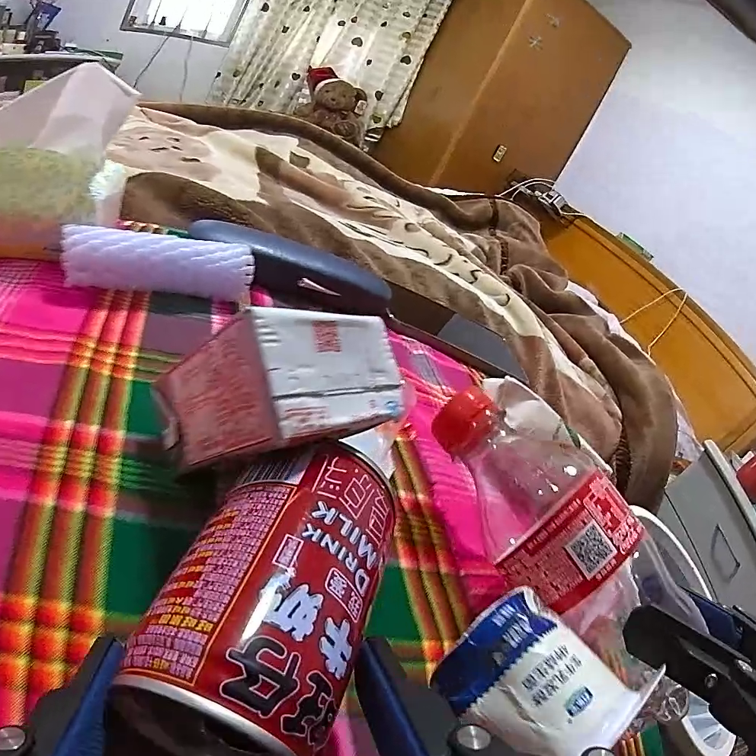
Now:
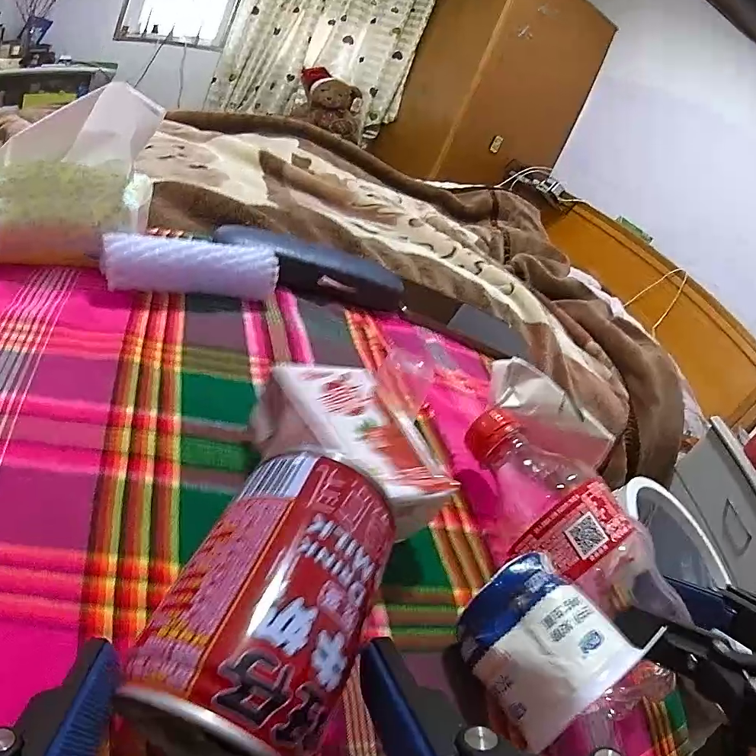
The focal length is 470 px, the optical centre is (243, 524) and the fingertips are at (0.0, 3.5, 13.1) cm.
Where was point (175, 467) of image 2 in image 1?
[111, 493]
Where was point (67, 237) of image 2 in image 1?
[30, 228]
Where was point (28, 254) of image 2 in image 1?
out of view
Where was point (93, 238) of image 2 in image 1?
[55, 230]
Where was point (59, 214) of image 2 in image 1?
[22, 204]
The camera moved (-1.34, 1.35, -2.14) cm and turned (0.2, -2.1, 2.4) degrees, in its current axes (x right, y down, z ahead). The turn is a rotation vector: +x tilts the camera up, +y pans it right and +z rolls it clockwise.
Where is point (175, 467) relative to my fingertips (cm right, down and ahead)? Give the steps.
Match in image 1: (111, 493)
Lens distortion: small
Corrected for the turn = (111, 493) rotated by (-0.2, 2.1, -2.4) degrees = (128, 500)
Disparity in x = 128 - 175 = -47 px
Pixels from centre = 128 - 243 = -115 px
Depth = (focal length · move right - pixels from centre · move ahead) / disparity = (470 · (-1.34) - (-115) · (-2.14)) / (-47) = (-629.8 - 246.1) / (-47) = -875.9 / (-47) = 18.6 cm
Right of the camera = (x - centre x) · depth / focal length = (175 - 243) · 18.6 / 470 = -2.7 cm
Down from the camera = (y - centre y) · depth / focal length = (467 - 524) · 18.6 / 470 = -2.3 cm
From the fingertips = (right, down, depth) - fingertips = (-2.7, -2.3, 18.6) - (0.0, 3.5, 13.1) = (-2.7, -5.8, 5.5) cm
Between the fingers? no
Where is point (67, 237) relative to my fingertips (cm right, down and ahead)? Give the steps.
Match in image 1: (30, 228)
Lens distortion: too large to triangulate
Depth ≈ 23.2 cm
Right of the camera ≈ -10.7 cm
Down from the camera ≈ -17.5 cm
From the fingertips = (right, down, depth) - fingertips = (-10.7, -17.5, 23.2) - (0.0, 3.5, 13.1) = (-10.7, -21.0, 10.1) cm
Between the fingers? no
